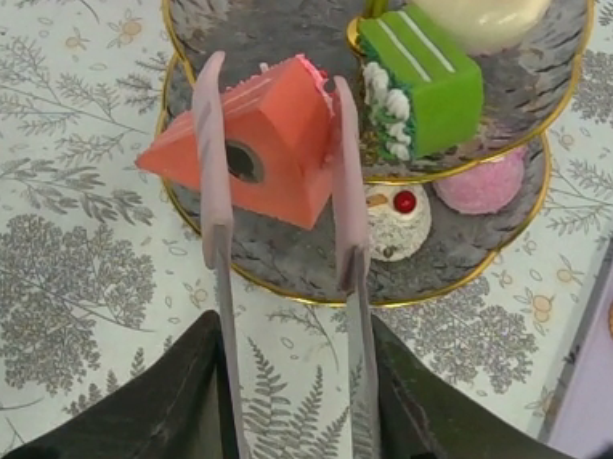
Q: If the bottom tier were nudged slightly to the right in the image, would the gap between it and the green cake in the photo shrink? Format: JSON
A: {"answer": "yes"}
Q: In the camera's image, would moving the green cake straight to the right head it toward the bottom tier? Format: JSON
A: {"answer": "no"}
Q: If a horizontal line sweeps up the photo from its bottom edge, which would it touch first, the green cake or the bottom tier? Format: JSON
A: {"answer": "the bottom tier"}
